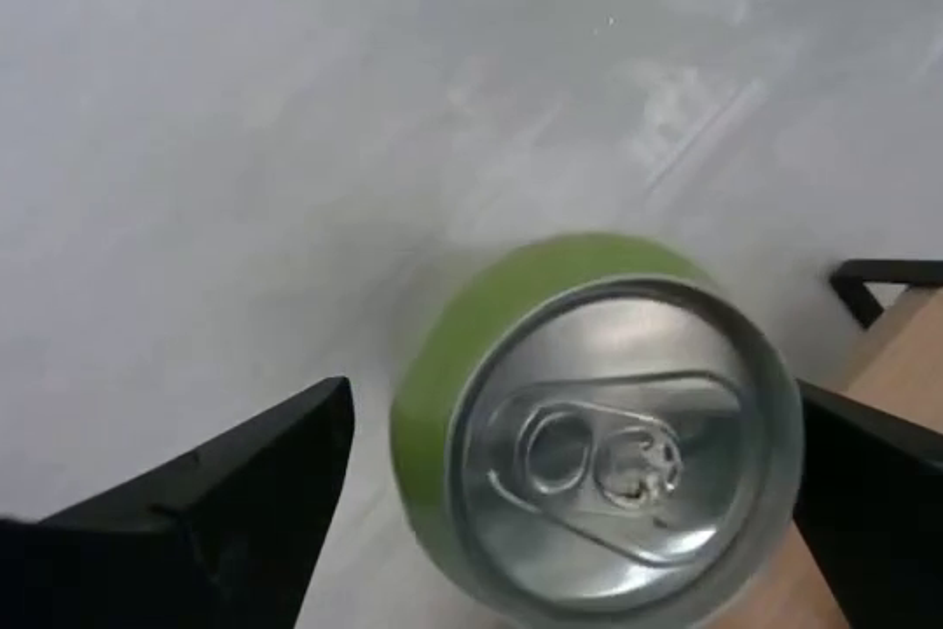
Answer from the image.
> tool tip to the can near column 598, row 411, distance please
26 millimeters
